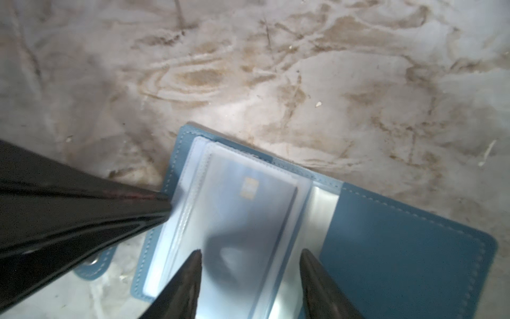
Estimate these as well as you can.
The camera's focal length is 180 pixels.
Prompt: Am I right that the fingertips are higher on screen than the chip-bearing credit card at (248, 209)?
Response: No.

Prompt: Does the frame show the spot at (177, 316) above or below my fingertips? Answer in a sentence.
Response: The spot at (177, 316) appears below the fingertips in the frame.

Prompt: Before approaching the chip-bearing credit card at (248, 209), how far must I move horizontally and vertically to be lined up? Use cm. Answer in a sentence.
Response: Relative to where the gripper currently aims, the chip-bearing credit card at (248, 209) lies 0.2 cm left and 1.6 cm up.

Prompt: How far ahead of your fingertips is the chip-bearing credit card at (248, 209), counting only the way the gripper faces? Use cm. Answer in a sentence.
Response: The approach depth from the fingertips to the chip-bearing credit card at (248, 209) is about 1.9 cm.

